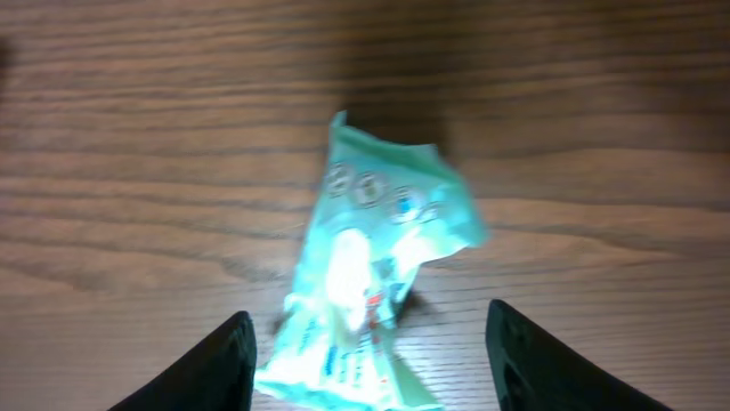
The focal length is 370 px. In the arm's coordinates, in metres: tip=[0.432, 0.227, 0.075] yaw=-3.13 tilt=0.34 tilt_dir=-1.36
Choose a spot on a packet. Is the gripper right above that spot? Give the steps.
Packet: at (396, 218)
Spot straight below the gripper: (369, 289)
Offset right in the image ≈ 0.009 m
Offset up in the image ≈ 0.027 m
Image right, in the arm's axes = (cos(yaw), sin(yaw)) = (cos(-3.13), sin(-3.13)) = (-1.000, -0.012)
Image up, in the arm's axes = (-sin(yaw), cos(yaw)) = (0.012, -1.000)
Move = offset right × image right + offset up × image up = 0.009 × (-1.000, -0.012) + 0.027 × (0.012, -1.000) = (-0.009, -0.027) m
New position = tip + move = (0.432, 0.227) + (-0.009, -0.027) = (0.423, 0.200) m
Distance to move = √((-0.009)² + (-0.027)²) = 0.028 m
Lined up (within 0.02 m)? 0.028 ≥ 0.02, so no
